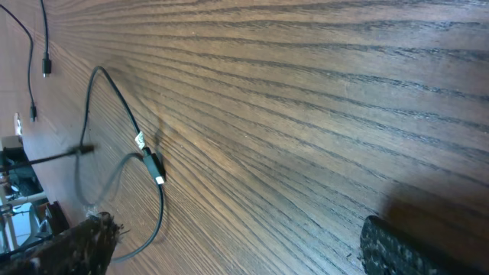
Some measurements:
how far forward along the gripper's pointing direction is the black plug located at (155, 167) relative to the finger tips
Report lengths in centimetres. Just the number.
10.8

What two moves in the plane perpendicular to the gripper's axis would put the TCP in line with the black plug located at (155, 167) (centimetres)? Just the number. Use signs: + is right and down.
[-7.4, 4.0]

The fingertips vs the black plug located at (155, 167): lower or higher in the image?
lower

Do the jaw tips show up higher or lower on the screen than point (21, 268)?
higher

